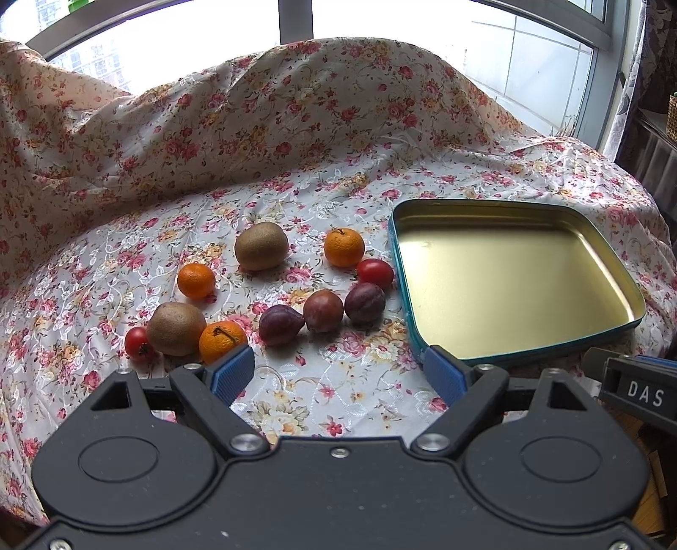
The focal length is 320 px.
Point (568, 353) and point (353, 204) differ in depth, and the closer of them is point (568, 353).
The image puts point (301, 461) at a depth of 2.2 in.
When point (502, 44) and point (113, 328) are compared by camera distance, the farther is point (502, 44).
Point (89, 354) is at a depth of 10.0 in.
